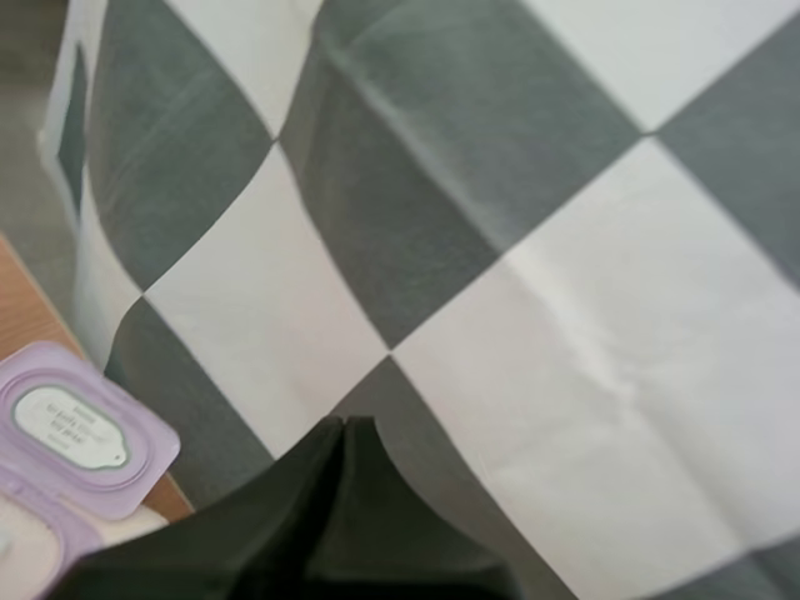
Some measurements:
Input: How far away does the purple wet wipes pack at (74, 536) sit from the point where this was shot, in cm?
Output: About 25.2 cm from the camera.
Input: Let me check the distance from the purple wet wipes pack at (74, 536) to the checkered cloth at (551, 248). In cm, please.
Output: Somewhere around 28.2 cm.
